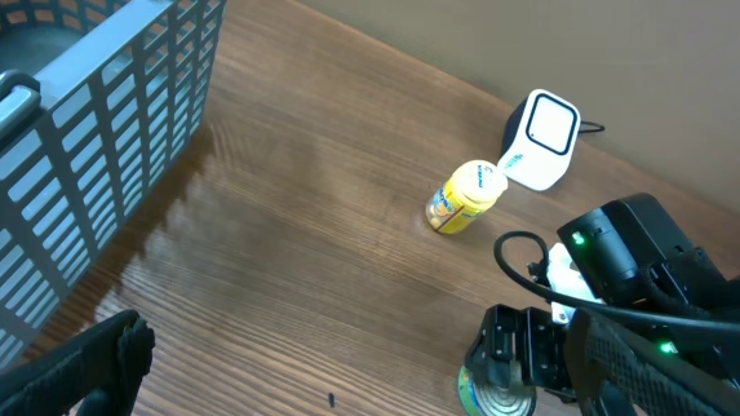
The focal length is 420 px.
Input: How far is the gray basket from me, looking through this camera?
Output: approx. 227 mm
Input: How far is the yellow-capped bottle from me, looking through this camera?
Output: approx. 462 mm
Input: What's the grasp width for the yellow-capped bottle?
Output: approx. 53 mm
Input: The yellow-capped bottle — how long is it?
Output: approx. 109 mm
Input: Kindly provide the distance between the gray basket @ (63, 142) and the yellow-capped bottle @ (468, 195).
Output: approx. 369 mm
